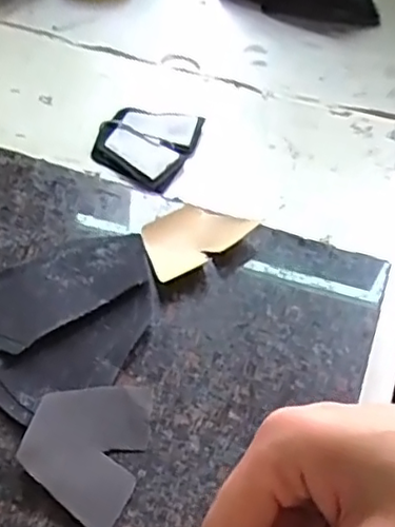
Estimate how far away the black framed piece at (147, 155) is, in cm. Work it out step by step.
Edges: (100, 126), (191, 157)
Actual size ≈ 8.1 cm
Size in the image = √((191 - 100)² + (157 - 126)²) = 96 px
Focal length ≈ 650 px
Distance = focal length · actual size / size in the image = 650 · 8.1 / 96 = 54.8 cm
